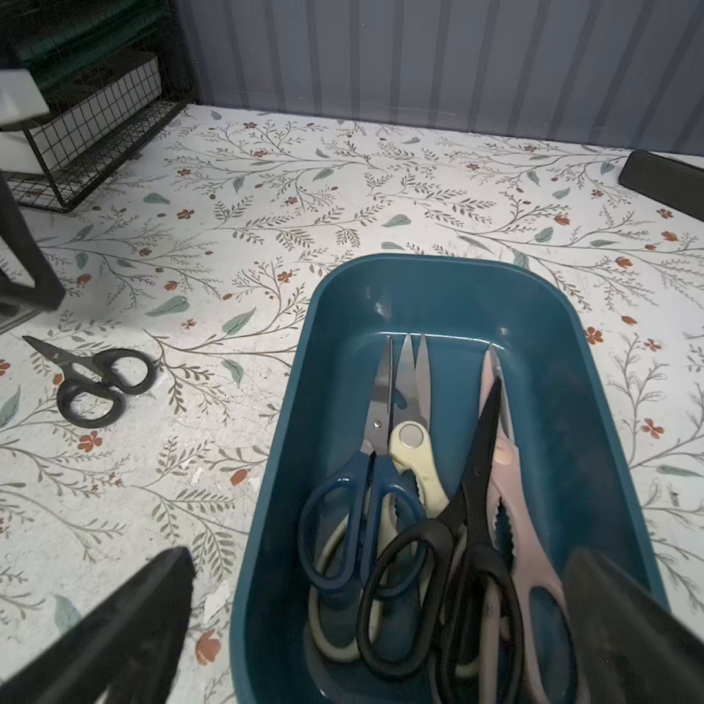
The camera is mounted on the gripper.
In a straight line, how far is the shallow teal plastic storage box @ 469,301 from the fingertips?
215 mm
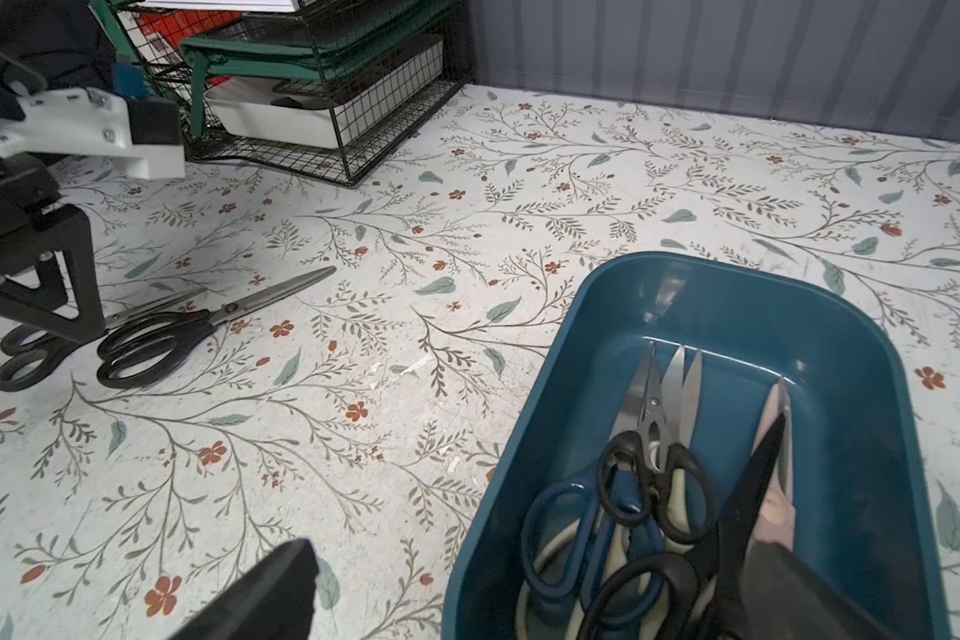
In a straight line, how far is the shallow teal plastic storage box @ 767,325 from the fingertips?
239 mm
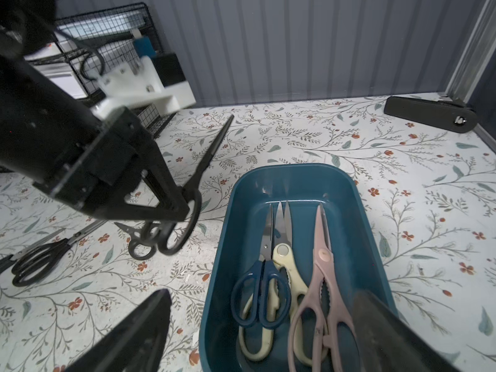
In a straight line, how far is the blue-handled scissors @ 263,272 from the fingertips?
172 mm
